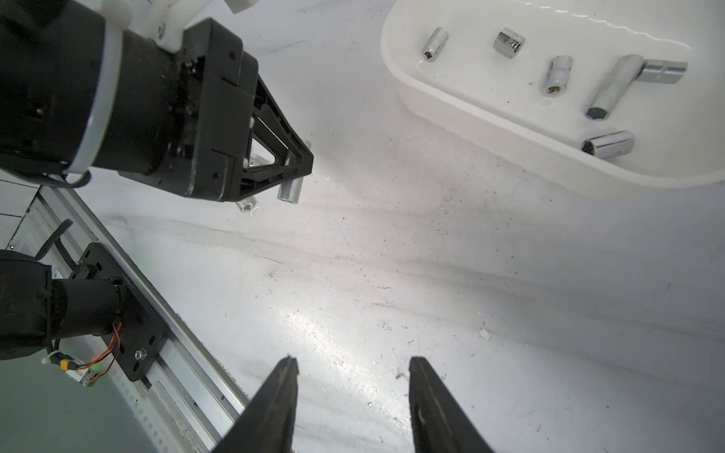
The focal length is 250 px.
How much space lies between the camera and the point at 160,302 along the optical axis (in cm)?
31.9

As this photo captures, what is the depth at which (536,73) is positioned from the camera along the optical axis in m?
0.237

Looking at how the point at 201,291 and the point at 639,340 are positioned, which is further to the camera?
the point at 201,291

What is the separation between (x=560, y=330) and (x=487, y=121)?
6.33 inches

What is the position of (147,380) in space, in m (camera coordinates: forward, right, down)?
(0.305, -0.249, 0.173)

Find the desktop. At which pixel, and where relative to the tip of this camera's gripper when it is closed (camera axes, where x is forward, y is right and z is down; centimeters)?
[392, 275], offset (14.9, 3.6, -0.7)

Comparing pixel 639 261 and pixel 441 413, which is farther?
pixel 639 261

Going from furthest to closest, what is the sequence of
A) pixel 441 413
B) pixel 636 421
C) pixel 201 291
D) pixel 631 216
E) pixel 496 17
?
pixel 201 291, pixel 496 17, pixel 631 216, pixel 636 421, pixel 441 413

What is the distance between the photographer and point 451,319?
0.222 m

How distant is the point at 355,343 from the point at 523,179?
0.682ft

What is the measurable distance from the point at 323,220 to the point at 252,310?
122mm

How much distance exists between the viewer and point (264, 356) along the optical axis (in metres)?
0.267

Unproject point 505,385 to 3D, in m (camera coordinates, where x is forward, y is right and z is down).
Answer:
(0.202, 0.121, 0.118)

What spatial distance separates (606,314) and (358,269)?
19.9 centimetres

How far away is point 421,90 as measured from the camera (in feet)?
0.643

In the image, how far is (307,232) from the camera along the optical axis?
0.279 m

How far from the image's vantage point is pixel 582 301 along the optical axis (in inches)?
7.77

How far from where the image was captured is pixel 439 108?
0.206 metres
